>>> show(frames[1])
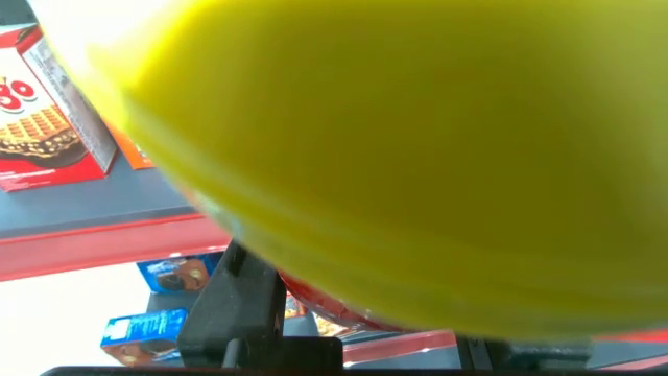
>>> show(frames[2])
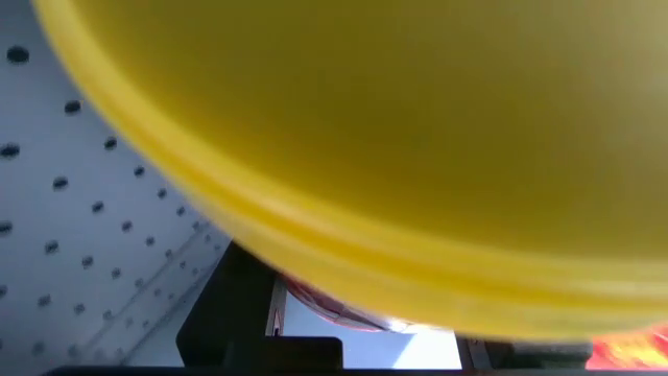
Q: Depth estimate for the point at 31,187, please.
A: 132mm
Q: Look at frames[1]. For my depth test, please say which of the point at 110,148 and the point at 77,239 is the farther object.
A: the point at 110,148
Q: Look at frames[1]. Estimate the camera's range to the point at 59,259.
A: 297mm
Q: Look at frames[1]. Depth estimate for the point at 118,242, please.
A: 296mm
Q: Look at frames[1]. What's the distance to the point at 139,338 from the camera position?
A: 541mm
